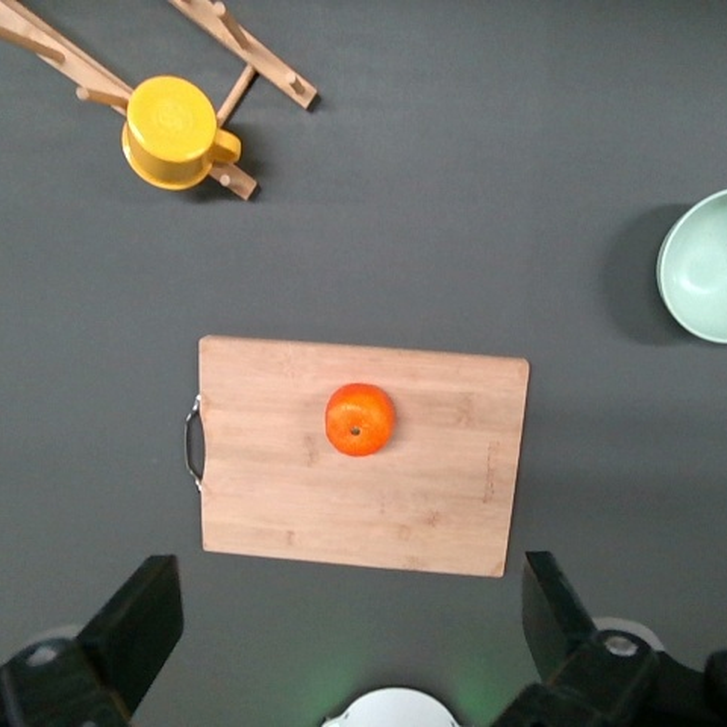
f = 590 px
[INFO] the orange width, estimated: 6 centimeters
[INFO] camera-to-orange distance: 54 centimeters
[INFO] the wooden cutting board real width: 32 centimeters
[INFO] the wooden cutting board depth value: 62 centimeters
